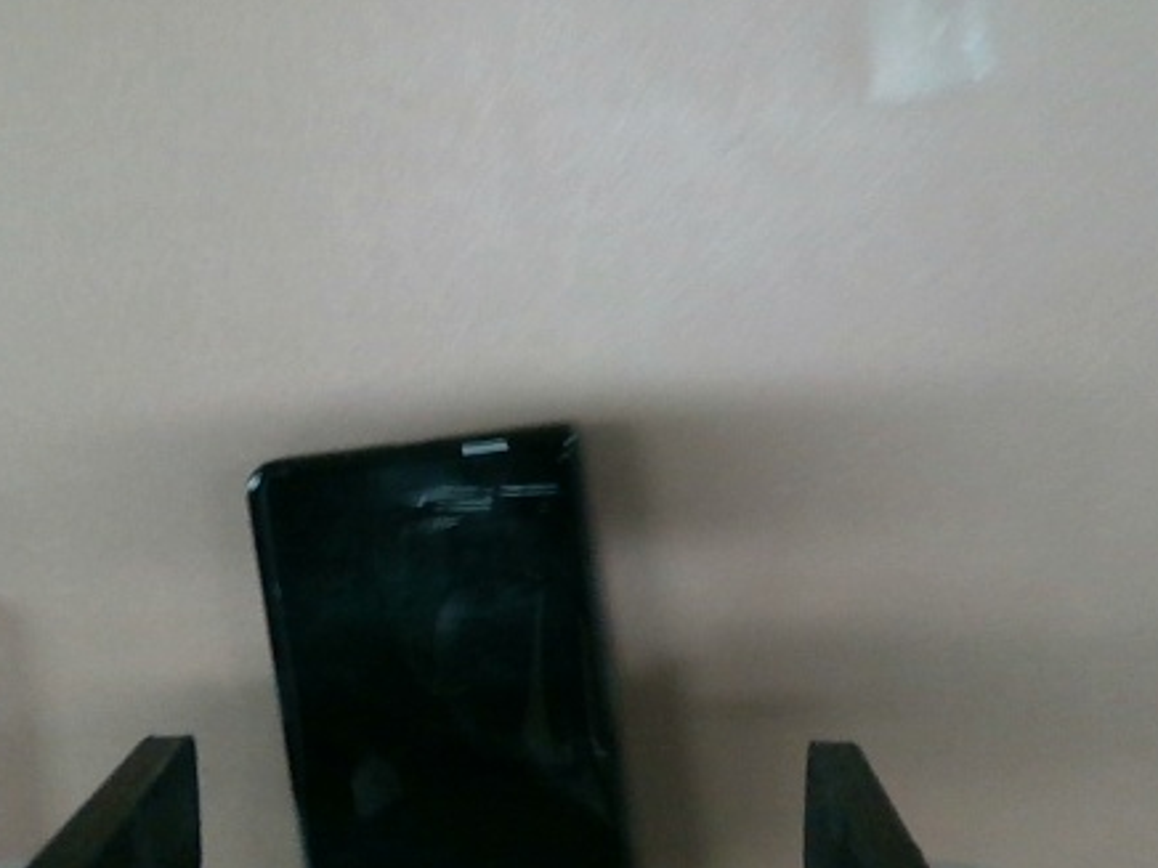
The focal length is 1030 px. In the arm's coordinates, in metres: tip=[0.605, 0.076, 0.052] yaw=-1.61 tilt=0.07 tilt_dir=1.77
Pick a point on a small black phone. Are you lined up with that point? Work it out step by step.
Small black phone: at (434, 603)
Spot straight below the gripper: (531, 663)
Error right in the image ≈ -0.019 m
Error up in the image ≈ 0.012 m
Image right, in the arm's axes = (cos(yaw), sin(yaw)) = (cos(-1.61), sin(-1.61)) = (-0.039, -0.999)
Image up, in the arm's axes = (-sin(yaw), cos(yaw)) = (0.999, -0.039)
Move = error right × image right + error up × image up = -0.019 × (-0.039, -0.999) + 0.012 × (0.999, -0.039) = (0.013, 0.019) m
Goal = tip + move = (0.605, 0.076) + (0.013, 0.019) = (0.618, 0.095) m
Length of the move = √(0.013² + 0.019²) = 0.023 m
Lined up (within 0.02 m)? 0.023 ≥ 0.02, so no
